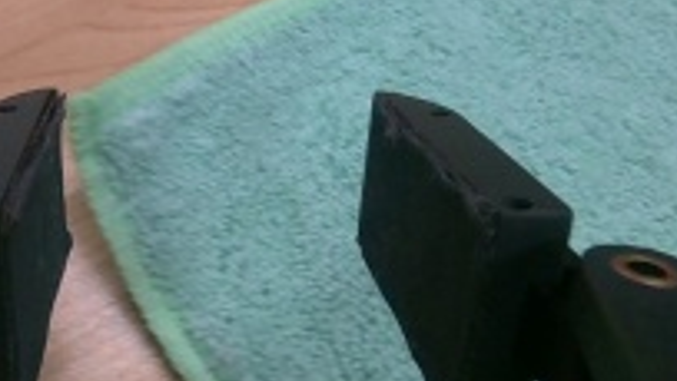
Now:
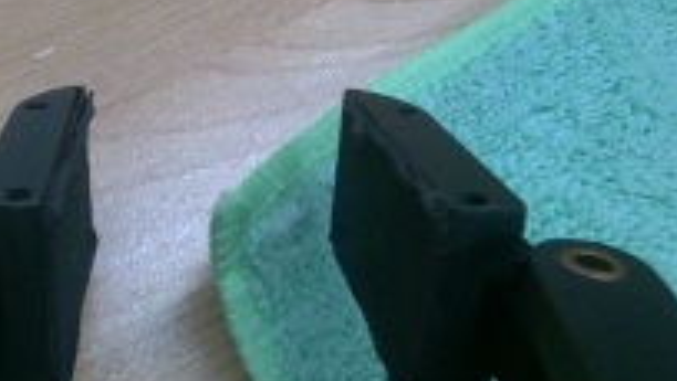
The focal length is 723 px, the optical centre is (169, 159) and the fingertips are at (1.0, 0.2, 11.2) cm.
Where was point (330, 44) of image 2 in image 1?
[187, 7]
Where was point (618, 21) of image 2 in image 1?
out of view
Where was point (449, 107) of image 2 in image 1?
[279, 47]
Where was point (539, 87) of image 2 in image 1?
[356, 34]
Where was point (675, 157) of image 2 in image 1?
[462, 82]
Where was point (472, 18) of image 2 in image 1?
out of view
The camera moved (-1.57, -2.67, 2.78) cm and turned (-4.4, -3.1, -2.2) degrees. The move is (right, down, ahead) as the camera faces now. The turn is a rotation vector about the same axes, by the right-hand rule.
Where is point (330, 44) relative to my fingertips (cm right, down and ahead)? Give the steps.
Same point in image 1: (187, 7)
Lens distortion: small
Corrected for the turn = (187, 7) rotated by (4.4, 3.1, 2.2) degrees = (234, -51)
Parallax in x = 234 - 330 = -96 px
Pixels from centre = 234 - 169 = 65 px
Depth = (focal length * move right - pixels from centre * move ahead) / parallax = (723 * (-1.57) - 65 * 2.78) / (-96) = (-1135.11 - 180.7) / (-96) = -1315.81 / (-96) = 13.7 cm
Right of the camera = (x - centre x) * depth / focal length = (330 - 169) * 13.7 / 723 = 3.1 cm
Down from the camera = (y - centre y) * depth / focal length = (44 - 159) * 13.7 / 723 = -2.2 cm
From the fingertips = (right, down, depth) - fingertips = (3.1, -2.2, 13.7) - (1.0, 0.2, 11.2) = (2.1, -2.4, 2.5) cm
Would closing now pinch that exact spot? no
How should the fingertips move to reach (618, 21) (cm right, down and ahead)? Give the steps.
Same point in image 1: out of view, so can't triangulate
Depth by eye ~ 14.7 cm
Right of the camera = (x - centre x) * depth / focal length = (618 - 169) * 14.7 / 723 = 9.1 cm
Down from the camera = (y - centre y) * depth / focal length = (21 - 159) * 14.7 / 723 = -2.8 cm
From the fingertips = (right, down, depth) - fingertips = (9.1, -2.8, 14.7) - (1.0, 0.2, 11.2) = (8.1, -3.0, 3.5) cm
Would closing now pinch that exact spot? no
